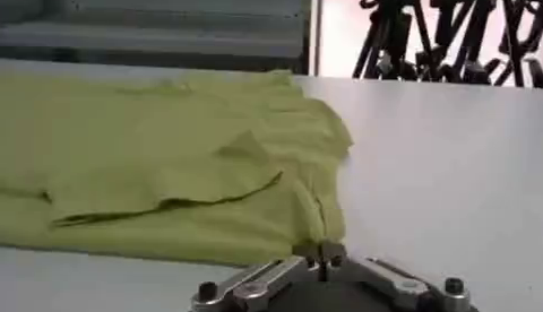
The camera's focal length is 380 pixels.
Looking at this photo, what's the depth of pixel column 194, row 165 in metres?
0.317m.

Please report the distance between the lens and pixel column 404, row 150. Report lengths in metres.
Somewhere near 0.346m.

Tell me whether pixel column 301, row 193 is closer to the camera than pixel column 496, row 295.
No

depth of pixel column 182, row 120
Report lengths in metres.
About 0.421m.

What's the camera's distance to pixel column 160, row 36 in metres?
It's roughly 1.085m from the lens.

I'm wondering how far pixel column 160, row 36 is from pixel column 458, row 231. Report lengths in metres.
I'd say 1.021m.

